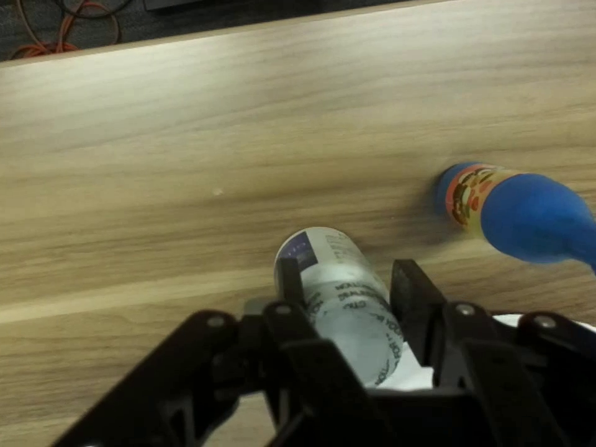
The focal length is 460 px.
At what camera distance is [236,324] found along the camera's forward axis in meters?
0.120

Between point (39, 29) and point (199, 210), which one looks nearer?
point (199, 210)

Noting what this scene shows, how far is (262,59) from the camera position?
0.705 feet

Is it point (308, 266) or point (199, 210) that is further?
point (199, 210)

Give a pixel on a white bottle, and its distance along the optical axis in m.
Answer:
[338, 273], 0.172 m

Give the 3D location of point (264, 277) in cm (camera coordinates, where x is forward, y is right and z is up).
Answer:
(24.2, -1.8, -2.9)

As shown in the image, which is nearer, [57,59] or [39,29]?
[57,59]

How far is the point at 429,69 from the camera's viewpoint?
0.223m

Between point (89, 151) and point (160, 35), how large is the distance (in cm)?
112.1

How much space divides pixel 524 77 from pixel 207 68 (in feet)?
0.499

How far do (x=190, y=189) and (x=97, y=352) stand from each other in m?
0.107

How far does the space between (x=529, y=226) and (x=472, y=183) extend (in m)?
0.044

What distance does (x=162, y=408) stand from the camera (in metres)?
0.087

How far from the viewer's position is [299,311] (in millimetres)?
125

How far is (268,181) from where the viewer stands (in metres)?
0.229

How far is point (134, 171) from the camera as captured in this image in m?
0.222

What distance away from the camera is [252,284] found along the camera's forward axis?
24.2 centimetres

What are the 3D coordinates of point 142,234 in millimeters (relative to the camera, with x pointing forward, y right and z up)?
(230, -80, -6)
